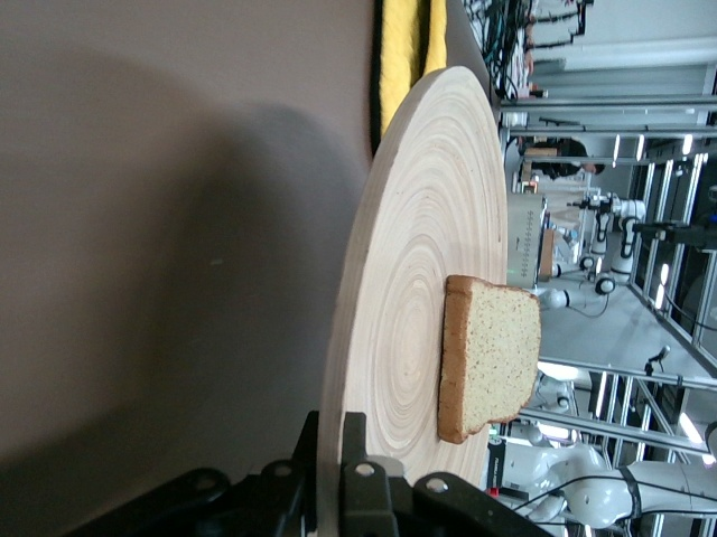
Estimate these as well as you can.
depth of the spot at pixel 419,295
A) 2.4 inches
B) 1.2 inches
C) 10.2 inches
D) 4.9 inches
C
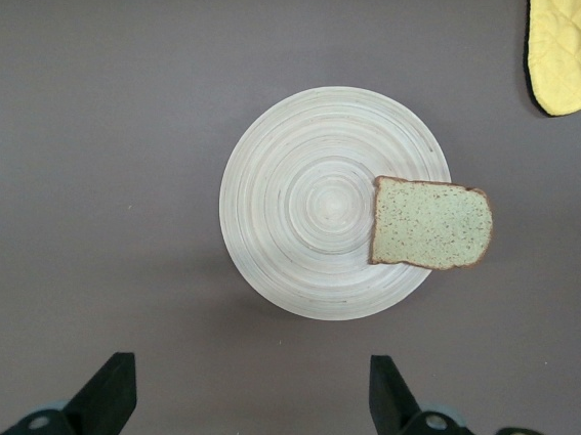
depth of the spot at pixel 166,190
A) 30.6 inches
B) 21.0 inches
B
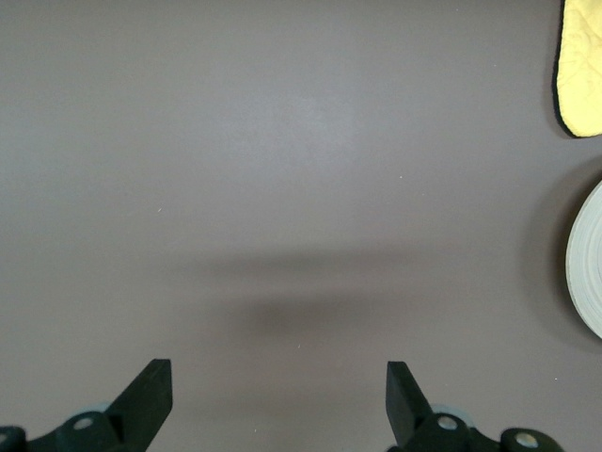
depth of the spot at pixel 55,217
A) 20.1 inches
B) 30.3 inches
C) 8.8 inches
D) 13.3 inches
A
